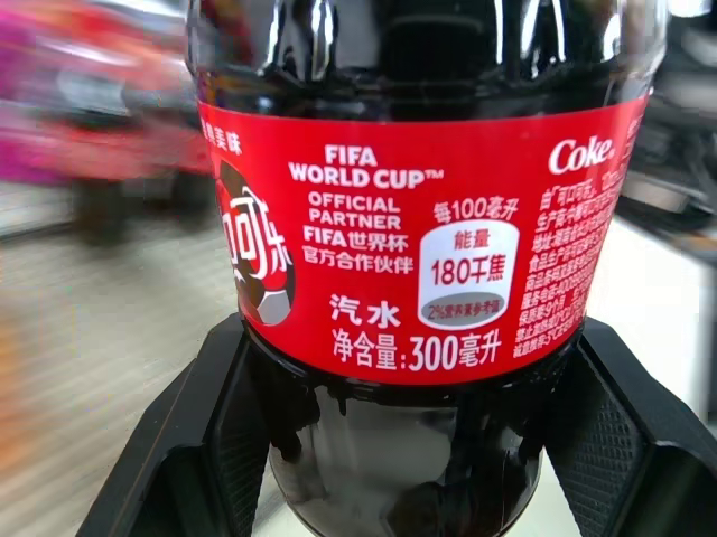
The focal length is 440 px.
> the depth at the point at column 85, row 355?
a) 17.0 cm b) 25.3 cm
b)
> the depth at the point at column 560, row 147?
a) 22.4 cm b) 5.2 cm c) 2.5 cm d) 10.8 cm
b)
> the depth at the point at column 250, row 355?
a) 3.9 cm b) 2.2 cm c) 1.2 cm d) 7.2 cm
d)
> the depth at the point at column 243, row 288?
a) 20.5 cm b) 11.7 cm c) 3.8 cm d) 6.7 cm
d)
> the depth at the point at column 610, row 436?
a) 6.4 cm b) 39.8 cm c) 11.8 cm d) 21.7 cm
a)
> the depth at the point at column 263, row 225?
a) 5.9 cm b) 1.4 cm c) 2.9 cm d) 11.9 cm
a)
